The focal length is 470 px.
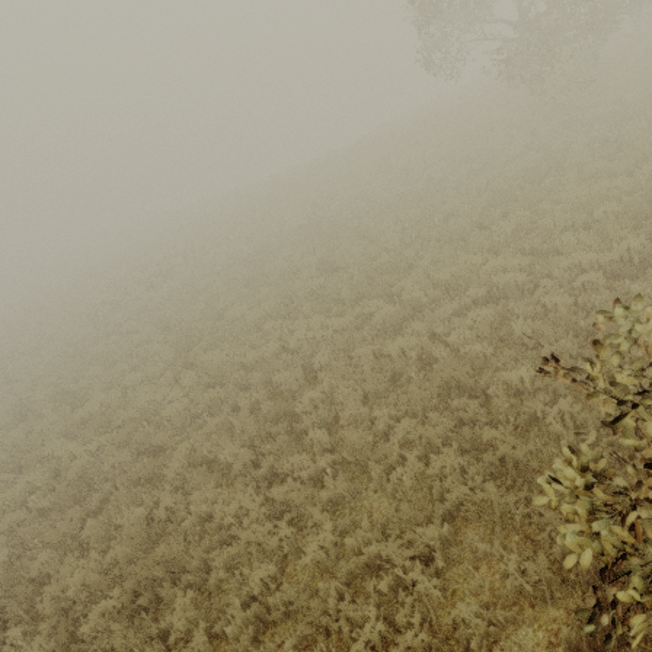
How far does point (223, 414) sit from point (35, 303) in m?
32.1

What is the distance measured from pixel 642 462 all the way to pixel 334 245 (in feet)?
44.8

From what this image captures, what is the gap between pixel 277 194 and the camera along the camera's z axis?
30533 millimetres

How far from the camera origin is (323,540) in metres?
5.87

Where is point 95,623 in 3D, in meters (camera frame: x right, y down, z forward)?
(-2.92, 3.83, 6.17)

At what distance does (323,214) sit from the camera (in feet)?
68.7

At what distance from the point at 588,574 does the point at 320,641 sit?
276cm

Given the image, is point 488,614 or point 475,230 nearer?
point 488,614

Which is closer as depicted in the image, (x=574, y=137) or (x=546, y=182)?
(x=546, y=182)

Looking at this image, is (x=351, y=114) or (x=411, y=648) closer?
(x=411, y=648)

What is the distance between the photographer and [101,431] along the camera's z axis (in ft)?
37.9

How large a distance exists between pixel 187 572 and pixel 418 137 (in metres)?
24.8

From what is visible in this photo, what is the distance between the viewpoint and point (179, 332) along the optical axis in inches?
633

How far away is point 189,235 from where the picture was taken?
33.1 m

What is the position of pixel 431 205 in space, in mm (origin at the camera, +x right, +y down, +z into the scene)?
(3686, -4116, 15897)

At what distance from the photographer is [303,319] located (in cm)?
1220

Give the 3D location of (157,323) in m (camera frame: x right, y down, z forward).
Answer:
(-5.68, -0.04, 16.73)

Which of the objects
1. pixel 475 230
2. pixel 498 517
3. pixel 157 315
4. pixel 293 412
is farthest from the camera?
pixel 157 315

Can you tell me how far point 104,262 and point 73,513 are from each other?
33.5m

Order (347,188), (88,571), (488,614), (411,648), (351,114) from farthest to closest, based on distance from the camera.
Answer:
(351,114) → (347,188) → (88,571) → (411,648) → (488,614)
